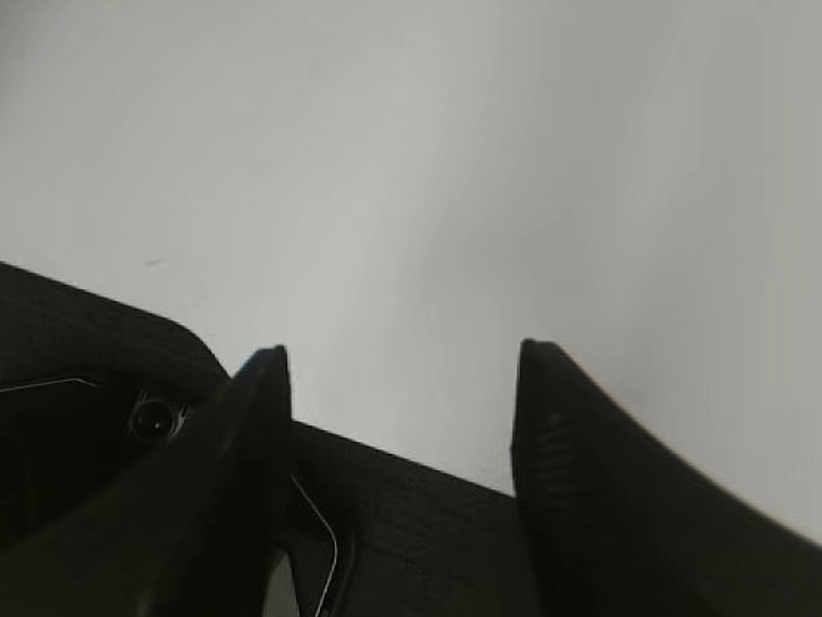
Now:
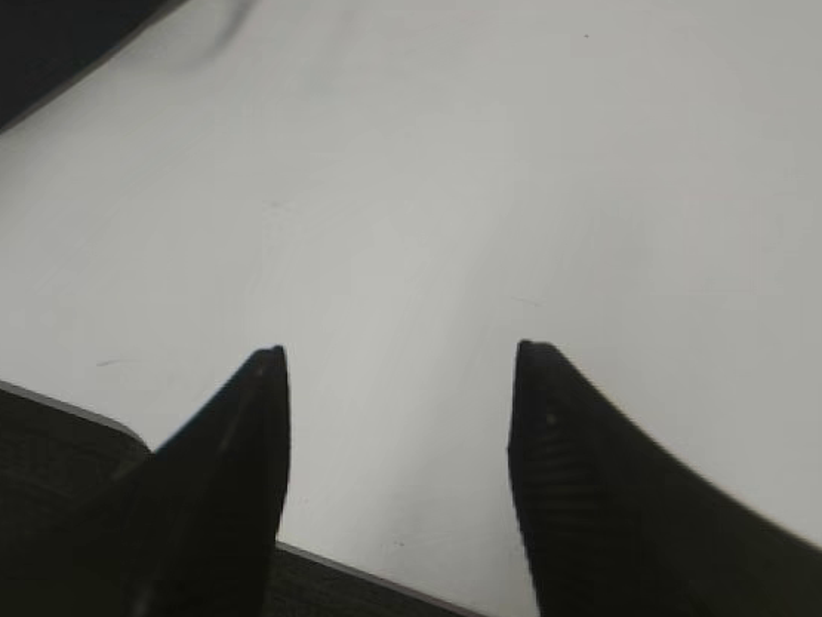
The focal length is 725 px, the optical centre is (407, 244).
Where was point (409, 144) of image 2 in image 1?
out of view
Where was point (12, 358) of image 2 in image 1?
[59, 260]
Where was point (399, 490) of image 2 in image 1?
[448, 400]
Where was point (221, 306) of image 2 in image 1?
[262, 203]
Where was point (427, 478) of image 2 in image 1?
[475, 389]
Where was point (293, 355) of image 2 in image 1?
[340, 259]
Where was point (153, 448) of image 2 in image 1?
[210, 356]
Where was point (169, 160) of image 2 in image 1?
[187, 16]
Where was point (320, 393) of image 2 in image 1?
[369, 301]
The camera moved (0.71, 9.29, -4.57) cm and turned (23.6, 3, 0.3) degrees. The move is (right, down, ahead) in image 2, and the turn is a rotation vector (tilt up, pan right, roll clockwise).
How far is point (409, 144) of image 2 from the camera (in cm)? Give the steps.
Match in image 1: out of view, so can't triangulate
Depth ≈ 45.1 cm
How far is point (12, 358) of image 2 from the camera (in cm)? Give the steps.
Match in image 1: (59, 260)
Lens distortion: small
With the camera's turn undone = (59, 260) rotated by (-23.6, -3, -0.3) degrees = (-28, 588)
Parallax in y = 588 − 358 = 230 px
Pixels from centre = 588 − 244 = 344 px
Depth = (focal length × move down − pixels from centre × move ahead) ÷ parallax = (725 × 9.29 − 344 × (-4.57)) ÷ 230 = (6735.25 − (-1572.08)) ÷ 230 = 8307.33 ÷ 230 = 36.1 cm
